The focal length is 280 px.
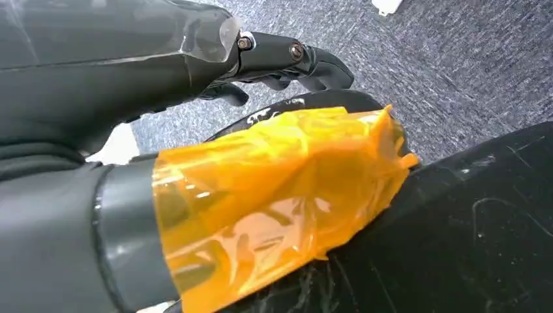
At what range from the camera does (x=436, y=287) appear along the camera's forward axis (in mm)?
65

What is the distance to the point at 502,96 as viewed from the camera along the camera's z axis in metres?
0.41

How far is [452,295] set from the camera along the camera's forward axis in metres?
0.06

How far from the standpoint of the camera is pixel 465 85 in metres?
0.44

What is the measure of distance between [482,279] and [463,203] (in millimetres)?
22

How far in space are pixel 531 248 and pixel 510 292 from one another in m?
0.02

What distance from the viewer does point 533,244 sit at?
7.6cm

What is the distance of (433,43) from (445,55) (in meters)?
0.03

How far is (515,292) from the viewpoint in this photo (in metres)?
0.07

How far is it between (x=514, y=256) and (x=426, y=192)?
26 mm

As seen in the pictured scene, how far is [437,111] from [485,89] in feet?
0.24

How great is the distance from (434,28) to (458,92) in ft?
0.41

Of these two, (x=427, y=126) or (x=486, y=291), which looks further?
(x=427, y=126)

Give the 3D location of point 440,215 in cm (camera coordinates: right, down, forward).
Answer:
(4.4, 1.6, 7.7)

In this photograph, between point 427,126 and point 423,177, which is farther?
point 427,126

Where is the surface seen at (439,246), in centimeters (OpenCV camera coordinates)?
(4.1, 2.3, 7.1)

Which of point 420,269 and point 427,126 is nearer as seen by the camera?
point 420,269

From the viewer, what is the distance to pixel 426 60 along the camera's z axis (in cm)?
48.7

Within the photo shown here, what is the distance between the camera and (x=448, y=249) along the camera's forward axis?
71 mm

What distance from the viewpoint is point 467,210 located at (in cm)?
8.0

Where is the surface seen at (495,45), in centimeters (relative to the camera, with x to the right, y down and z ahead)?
(32.8, -17.1, 42.2)
